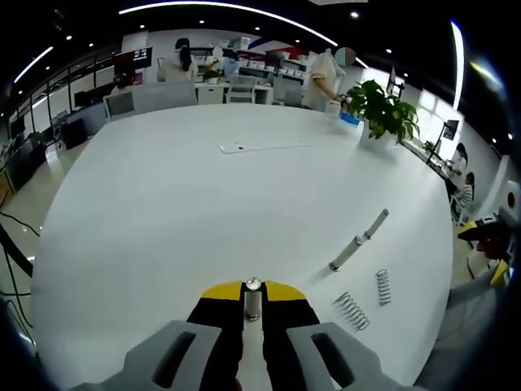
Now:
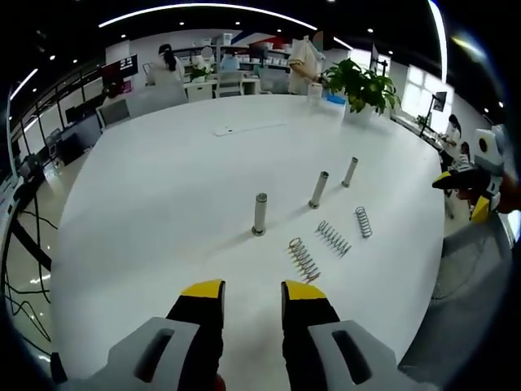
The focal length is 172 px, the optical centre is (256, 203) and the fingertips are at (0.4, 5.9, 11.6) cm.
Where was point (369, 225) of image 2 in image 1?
[388, 289]
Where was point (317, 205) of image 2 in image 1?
[337, 267]
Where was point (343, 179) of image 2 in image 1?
[367, 230]
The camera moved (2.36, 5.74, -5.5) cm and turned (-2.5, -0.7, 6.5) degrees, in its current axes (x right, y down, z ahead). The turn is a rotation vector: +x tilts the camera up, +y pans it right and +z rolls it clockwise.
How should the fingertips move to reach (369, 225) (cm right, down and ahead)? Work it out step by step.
Match in image 1: (388, 289)
Lens distortion: too large to triangulate
Estimated depth ≈ 22.5 cm
Right of the camera ≈ 17.5 cm
Down from the camera ≈ 3.4 cm
Offset = (right, down, depth) - fingertips = (17.5, 3.4, 22.5) - (0.4, 5.9, 11.6) = (17.1, -2.5, 10.9) cm
Is that point where the fingertips would close? no
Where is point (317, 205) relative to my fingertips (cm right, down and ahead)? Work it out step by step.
Match in image 1: (337, 267)
Lens distortion: too large to triangulate
Estimated depth ≈ 25.1 cm
Right of the camera ≈ 9.2 cm
Down from the camera ≈ 0.3 cm
Offset = (right, down, depth) - fingertips = (9.2, 0.3, 25.1) - (0.4, 5.9, 11.6) = (8.8, -5.6, 13.5) cm
Is that point where the fingertips would close? no
